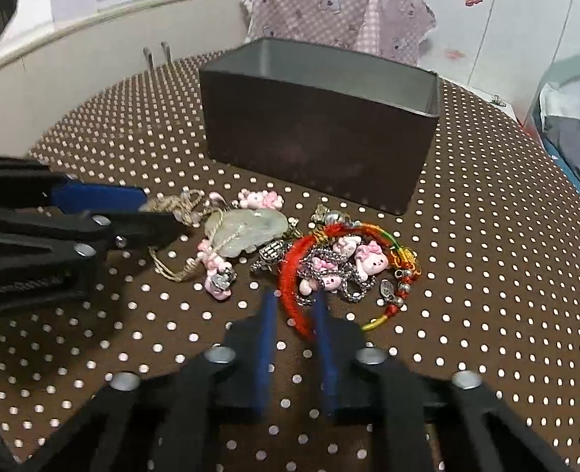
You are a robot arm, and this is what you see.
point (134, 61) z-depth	26.4 in.
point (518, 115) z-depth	49.0 in.
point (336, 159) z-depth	6.8 in.
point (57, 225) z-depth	3.4 in.
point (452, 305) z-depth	5.6 in.
